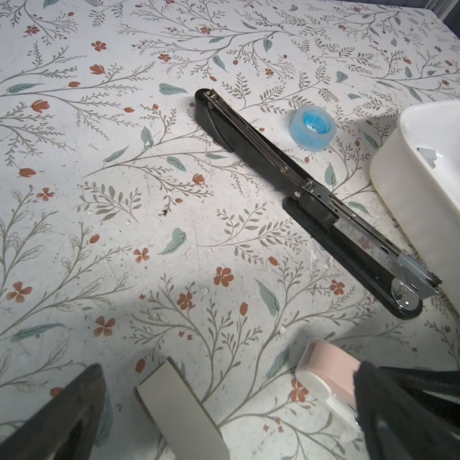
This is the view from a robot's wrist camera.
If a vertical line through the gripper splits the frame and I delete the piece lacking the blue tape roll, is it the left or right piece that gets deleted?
left
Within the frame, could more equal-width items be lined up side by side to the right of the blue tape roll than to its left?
no
